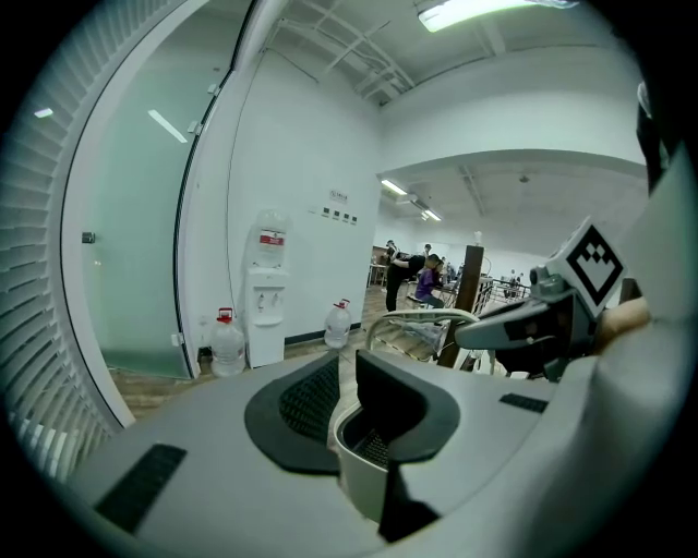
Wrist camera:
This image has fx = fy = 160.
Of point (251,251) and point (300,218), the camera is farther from point (300,218).
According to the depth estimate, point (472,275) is 113.3 cm from the camera.
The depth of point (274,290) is 118.2 cm.
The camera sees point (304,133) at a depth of 124.1 cm.
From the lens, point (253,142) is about 100.2 cm away.
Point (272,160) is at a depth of 114.6 cm.
